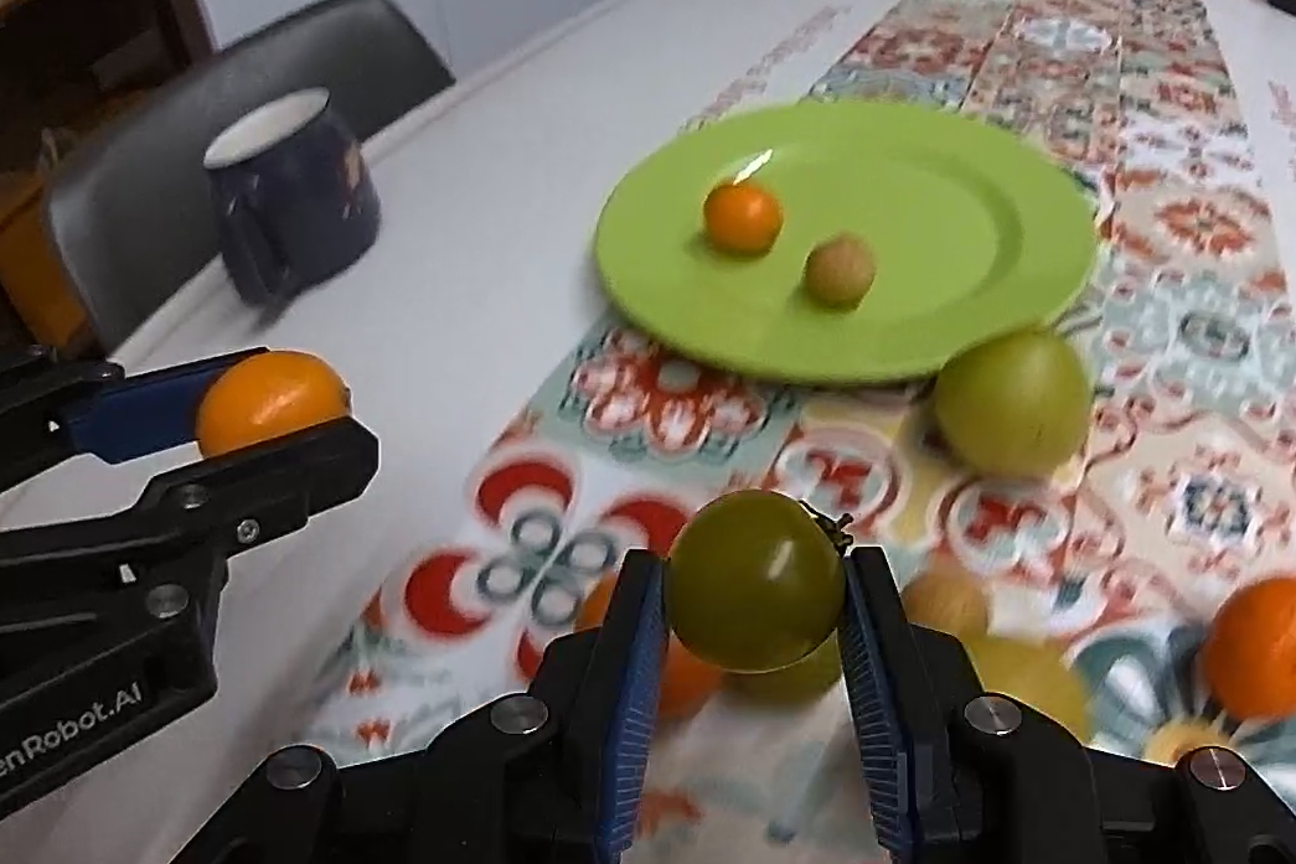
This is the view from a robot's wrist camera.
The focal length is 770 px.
Would the gripper, opening to 0.06 metres, be wide enough for the small green fruit at pixel 758,598?
yes
Is the small green fruit at pixel 758,598 found to the left or right of the orange at pixel 272,399 in this wrist-cam image?
right
Within the camera frame, is the orange at pixel 272,399 situated up or down from the small green fruit at pixel 758,598?
up
